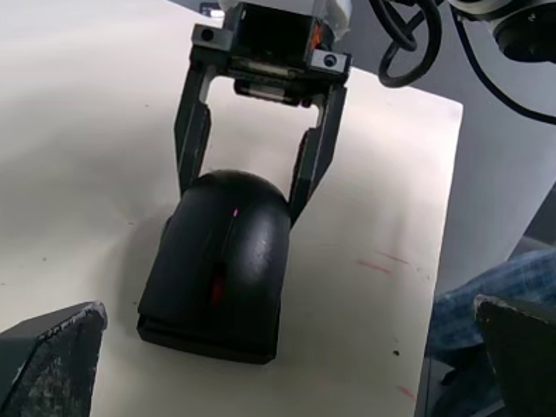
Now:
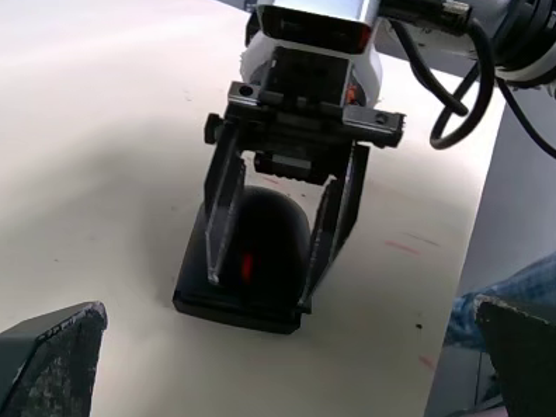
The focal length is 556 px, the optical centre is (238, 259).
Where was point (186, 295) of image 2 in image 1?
[151, 322]
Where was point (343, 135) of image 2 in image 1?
moved
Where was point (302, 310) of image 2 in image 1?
[277, 340]
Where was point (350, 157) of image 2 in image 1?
moved
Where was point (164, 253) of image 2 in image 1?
[124, 274]
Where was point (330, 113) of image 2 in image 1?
moved
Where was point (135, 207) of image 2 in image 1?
[91, 221]
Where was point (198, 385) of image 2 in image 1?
out of view
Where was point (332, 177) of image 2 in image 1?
moved
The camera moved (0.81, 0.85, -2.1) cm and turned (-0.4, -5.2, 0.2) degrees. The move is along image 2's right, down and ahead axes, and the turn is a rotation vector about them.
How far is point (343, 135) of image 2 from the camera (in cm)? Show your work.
Match in image 1: it moved, so can't triangulate
Depth by eye ≈ 24.2 cm
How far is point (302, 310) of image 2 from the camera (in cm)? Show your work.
Match in image 1: (277, 340)
Lens distortion: small
Corrected for the turn = (277, 340) rotated by (0.4, 5.2, -0.2) degrees = (328, 337)
Parallax in y = 337 - 310 = 27 px
Pixels from centre = 337 - 259 = 78 px
Depth = (focal length × move down - pixels from centre × move ahead) / parallax = (556 × 0.85 - 78 × (-2.1)) / 27 = (472.6 - (-163.8)) / 27 = 636.4 / 27 = 23.6 cm
